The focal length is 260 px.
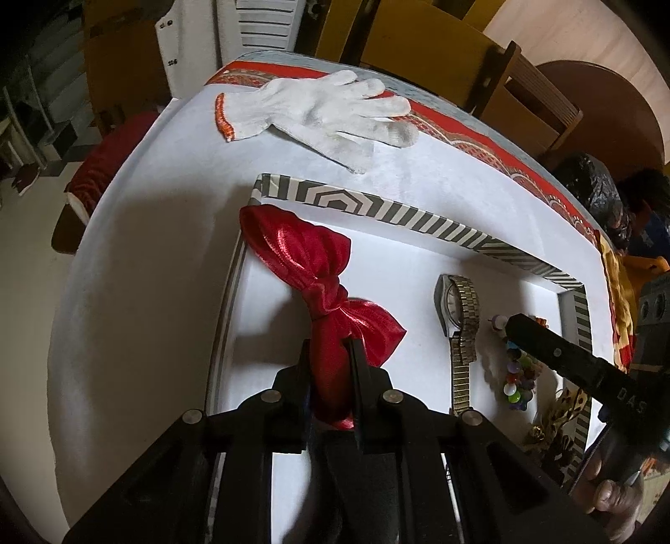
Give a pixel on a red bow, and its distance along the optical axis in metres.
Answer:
(312, 272), 0.117 metres

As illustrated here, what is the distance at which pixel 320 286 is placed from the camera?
0.116m

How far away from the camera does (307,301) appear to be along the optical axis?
11.8 cm

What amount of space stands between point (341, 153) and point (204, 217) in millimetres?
110

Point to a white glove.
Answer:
(323, 111)

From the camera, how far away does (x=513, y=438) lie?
0.146 metres

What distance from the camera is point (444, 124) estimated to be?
10.04 inches

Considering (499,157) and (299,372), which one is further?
(499,157)

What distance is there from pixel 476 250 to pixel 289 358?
5.69 inches

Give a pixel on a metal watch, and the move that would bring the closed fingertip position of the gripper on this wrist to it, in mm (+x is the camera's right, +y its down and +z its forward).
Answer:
(459, 318), offset (82, -10, 25)

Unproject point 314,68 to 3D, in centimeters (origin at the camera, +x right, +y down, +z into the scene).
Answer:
(-2.6, -25.5, 23.0)

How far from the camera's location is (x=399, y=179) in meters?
0.193

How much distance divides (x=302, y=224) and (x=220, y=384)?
8.2 centimetres

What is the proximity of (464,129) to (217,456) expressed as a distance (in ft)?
1.288

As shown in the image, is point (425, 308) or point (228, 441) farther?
point (425, 308)

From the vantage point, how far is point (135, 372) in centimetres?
10.2

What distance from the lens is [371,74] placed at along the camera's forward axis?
0.259m

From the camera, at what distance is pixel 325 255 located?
12.0 cm

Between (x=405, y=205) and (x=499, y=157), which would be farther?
(x=499, y=157)

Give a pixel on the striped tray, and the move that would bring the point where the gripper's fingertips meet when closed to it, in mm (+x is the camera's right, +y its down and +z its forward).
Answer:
(394,214), offset (34, -73, 11)

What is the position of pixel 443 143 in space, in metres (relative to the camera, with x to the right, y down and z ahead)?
(0.118, -0.151, 0.236)
